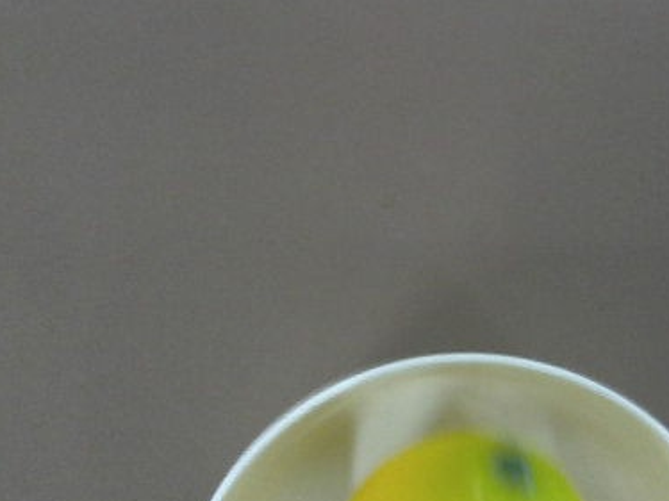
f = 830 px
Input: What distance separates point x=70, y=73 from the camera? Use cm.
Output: 23.0 centimetres
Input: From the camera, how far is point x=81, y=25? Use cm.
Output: 22.9 centimetres
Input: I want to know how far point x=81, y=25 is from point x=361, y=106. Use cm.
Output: 8.0 centimetres
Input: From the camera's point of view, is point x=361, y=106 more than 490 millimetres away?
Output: nope
